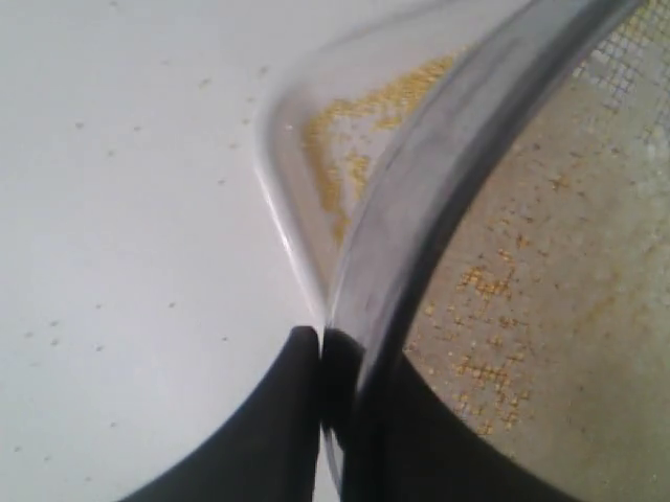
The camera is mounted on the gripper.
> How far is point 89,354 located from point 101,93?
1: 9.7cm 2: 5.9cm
1: 9.7cm
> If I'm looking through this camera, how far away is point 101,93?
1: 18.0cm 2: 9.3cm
1: 18.0cm
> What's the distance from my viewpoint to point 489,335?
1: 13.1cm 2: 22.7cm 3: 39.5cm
1: 13.1cm
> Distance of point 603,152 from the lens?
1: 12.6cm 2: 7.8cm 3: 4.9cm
1: 12.6cm
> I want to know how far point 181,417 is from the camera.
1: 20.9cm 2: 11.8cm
1: 20.9cm
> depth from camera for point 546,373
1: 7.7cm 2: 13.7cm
2: 13.7cm
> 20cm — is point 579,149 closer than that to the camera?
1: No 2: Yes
2: Yes
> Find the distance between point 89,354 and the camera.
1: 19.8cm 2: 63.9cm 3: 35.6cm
1: 19.8cm
